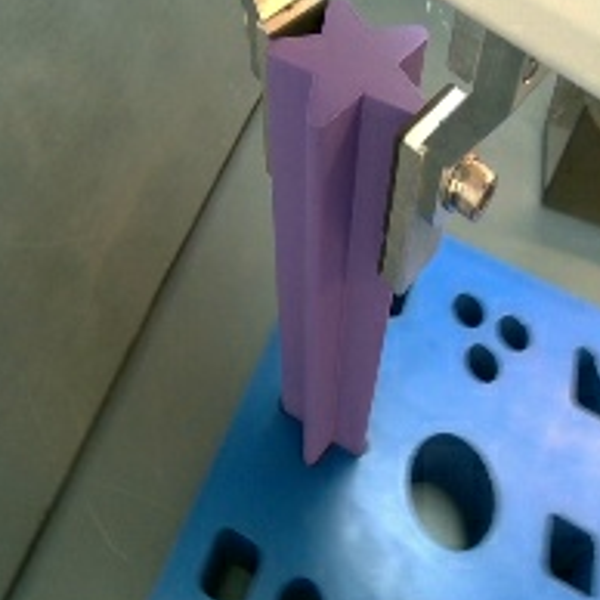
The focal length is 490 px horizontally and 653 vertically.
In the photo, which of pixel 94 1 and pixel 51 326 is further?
pixel 94 1

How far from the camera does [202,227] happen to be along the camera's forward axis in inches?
14.39

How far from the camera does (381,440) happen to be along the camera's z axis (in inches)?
9.35

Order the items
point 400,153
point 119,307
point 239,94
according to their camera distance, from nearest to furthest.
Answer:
point 400,153, point 119,307, point 239,94

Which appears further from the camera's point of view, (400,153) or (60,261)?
(60,261)

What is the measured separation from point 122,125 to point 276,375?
0.170 m

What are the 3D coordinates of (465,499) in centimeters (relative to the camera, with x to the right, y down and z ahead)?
(9.0, 8.1, 25.8)

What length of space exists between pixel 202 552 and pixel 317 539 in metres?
0.050

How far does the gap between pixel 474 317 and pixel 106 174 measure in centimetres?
23.7

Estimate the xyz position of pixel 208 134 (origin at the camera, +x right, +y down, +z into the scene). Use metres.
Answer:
(-0.071, -0.097, 0.382)

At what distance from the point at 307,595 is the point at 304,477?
40mm

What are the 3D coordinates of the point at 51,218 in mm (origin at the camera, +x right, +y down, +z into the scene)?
(-141, -35, 279)

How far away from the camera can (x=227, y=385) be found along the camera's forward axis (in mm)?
305

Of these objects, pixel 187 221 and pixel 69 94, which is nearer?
pixel 69 94

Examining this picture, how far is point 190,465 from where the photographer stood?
28.1cm

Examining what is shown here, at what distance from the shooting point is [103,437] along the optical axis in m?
0.288

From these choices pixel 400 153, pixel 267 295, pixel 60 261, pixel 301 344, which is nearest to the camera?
pixel 400 153

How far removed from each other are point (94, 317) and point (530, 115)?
1.284ft

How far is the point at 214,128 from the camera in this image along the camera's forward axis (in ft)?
1.272

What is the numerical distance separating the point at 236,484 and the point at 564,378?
178mm

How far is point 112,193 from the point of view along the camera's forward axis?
12.25 inches

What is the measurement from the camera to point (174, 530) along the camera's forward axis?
264mm

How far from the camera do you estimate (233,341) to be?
320mm
